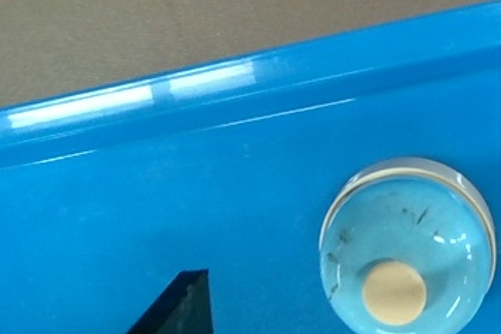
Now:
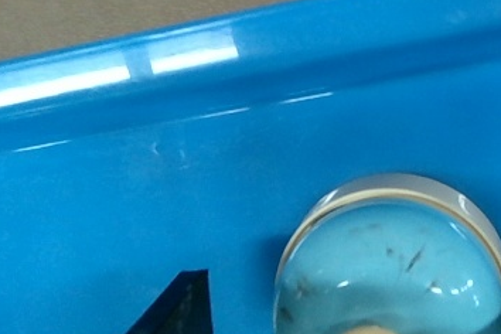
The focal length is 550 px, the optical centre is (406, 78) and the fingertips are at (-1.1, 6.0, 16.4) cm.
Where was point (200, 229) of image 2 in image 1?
[258, 202]
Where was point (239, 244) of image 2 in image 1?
[292, 210]
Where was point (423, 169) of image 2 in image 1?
[428, 152]
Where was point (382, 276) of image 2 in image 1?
[399, 228]
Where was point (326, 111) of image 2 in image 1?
[351, 112]
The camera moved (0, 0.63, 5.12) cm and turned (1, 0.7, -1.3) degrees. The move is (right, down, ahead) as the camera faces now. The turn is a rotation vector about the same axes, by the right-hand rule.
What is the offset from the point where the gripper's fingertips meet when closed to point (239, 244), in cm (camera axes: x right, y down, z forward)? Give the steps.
In image 1: (292, 210)
Lens distortion: small
Corrected for the turn = (292, 210) rotated by (-1, -0.7, 1.3) degrees = (281, 218)
Shift in x = 281 - 239 = 42 px
Pixels from centre = 281 - 406 = -125 px
Depth = (focal length * move right - pixels from centre * move ahead) / shift = (550 * 0 - (-125) * 5.12) / 42 = (0 - (-640)) / 42 = 640 / 42 = 15.2 cm
Right of the camera = (x - centre x) * depth / focal length = (239 - 406) * 15.2 / 550 = -4.6 cm
Down from the camera = (y - centre y) * depth / focal length = (244 - 78) * 15.2 / 550 = 4.6 cm
From the fingertips = (right, down, depth) - fingertips = (-4.6, 4.6, 15.2) - (-1.1, 6.0, 16.4) = (-3.5, -1.4, -1.2) cm
Between the fingers? maybe
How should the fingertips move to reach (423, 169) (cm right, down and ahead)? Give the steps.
In image 1: (428, 152)
Lens distortion: small
Corrected for the turn = (428, 152) rotated by (-1, -0.7, 1.3) degrees = (420, 162)
Shift in y = 162 - 169 = -7 px, too small to triangulate
Depth by eye ~ 15.4 cm
Right of the camera = (x - centre x) * depth / focal length = (423 - 406) * 15.4 / 550 = 0.5 cm
Down from the camera = (y - centre y) * depth / focal length = (169 - 78) * 15.4 / 550 = 2.5 cm
From the fingertips = (right, down, depth) - fingertips = (0.5, 2.5, 15.4) - (-1.1, 6.0, 16.4) = (1.6, -3.5, -1.0) cm
Between the fingers? no
